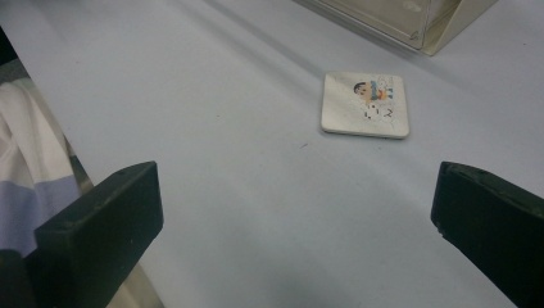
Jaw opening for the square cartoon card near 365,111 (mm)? 58
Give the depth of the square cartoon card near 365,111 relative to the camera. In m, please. 0.20
